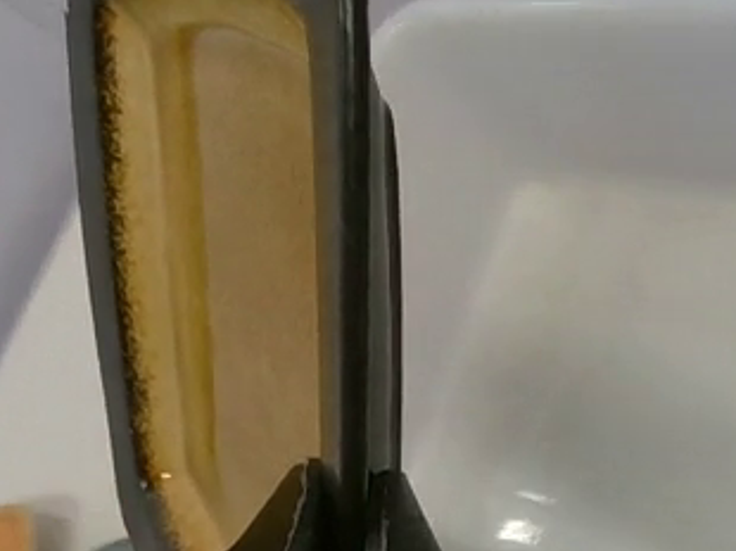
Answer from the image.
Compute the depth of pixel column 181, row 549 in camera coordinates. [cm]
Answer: 25.8 cm
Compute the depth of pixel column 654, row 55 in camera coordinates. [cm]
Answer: 39.8 cm
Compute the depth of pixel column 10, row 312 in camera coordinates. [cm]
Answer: 88.3 cm
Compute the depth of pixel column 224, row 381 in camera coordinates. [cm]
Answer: 24.8 cm
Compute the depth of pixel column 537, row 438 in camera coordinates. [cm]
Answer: 46.3 cm
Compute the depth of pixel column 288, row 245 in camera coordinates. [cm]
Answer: 18.9 cm
